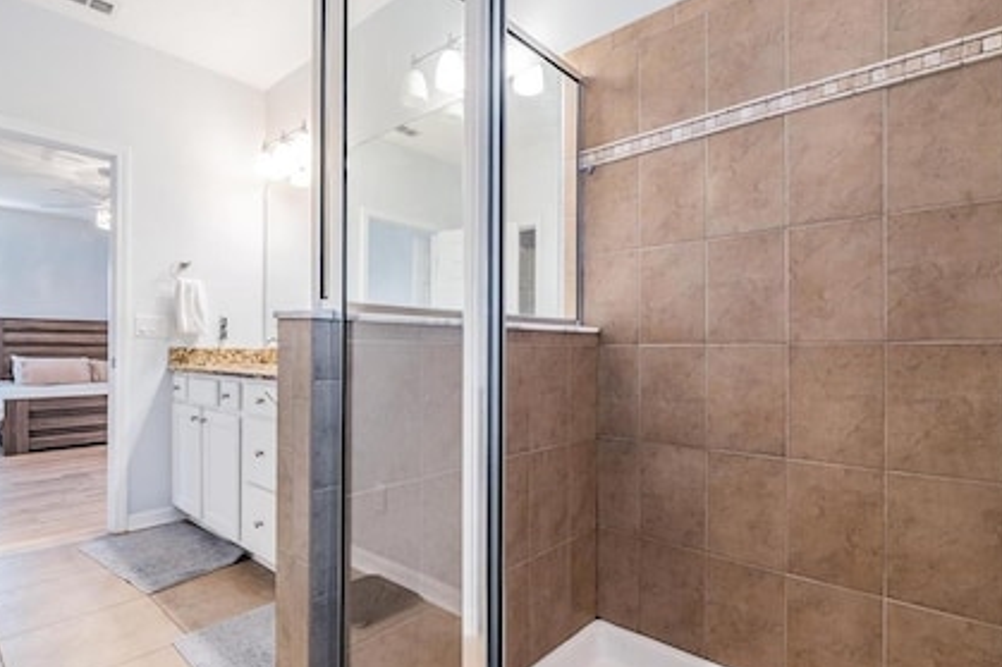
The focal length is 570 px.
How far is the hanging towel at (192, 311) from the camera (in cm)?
308.4
